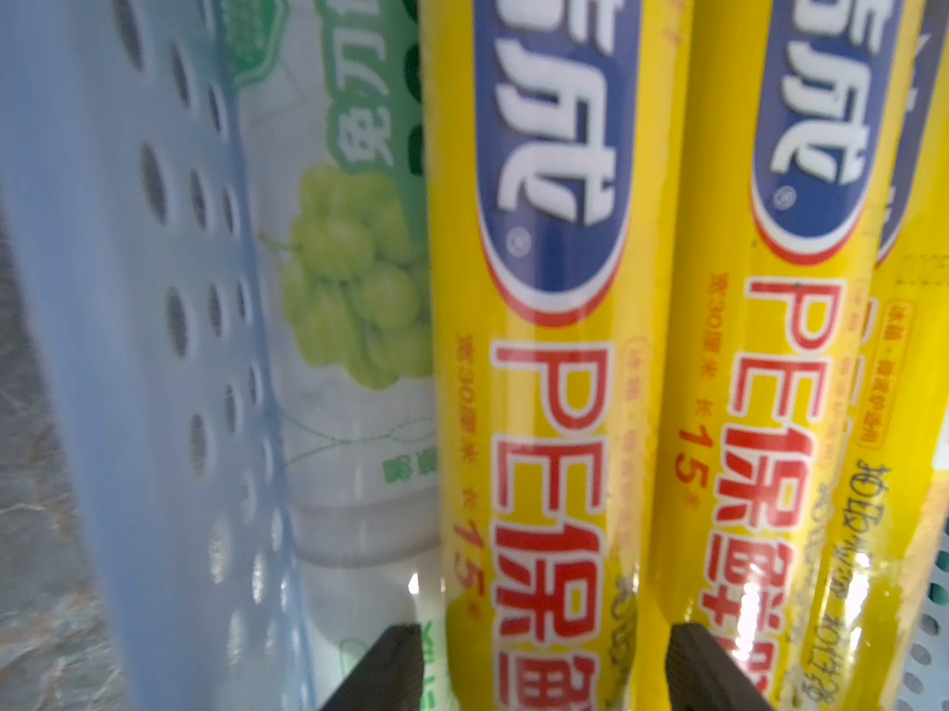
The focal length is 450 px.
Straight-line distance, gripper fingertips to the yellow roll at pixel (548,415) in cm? Approximately 5.9cm.
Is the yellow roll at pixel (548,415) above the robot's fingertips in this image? Yes.
